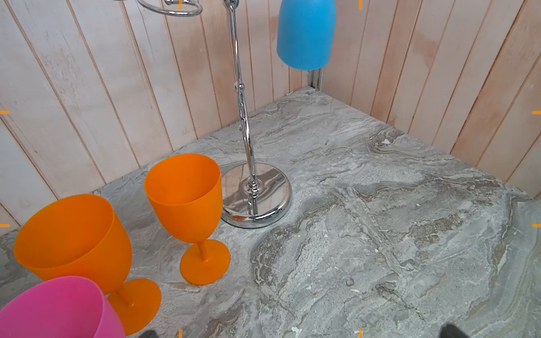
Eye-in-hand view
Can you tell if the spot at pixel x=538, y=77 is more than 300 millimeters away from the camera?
Yes.

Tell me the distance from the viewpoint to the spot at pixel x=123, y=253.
Around 315 millimeters.

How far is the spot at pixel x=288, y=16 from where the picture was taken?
Around 373 millimeters.

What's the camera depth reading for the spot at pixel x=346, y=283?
Around 408 millimeters.

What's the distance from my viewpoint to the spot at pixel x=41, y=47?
Around 464 millimeters.

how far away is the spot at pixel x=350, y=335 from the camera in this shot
Around 356 millimeters.

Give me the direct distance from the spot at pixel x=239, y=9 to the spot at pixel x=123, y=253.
Around 544 millimeters.

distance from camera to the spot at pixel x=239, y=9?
Around 654 millimeters.

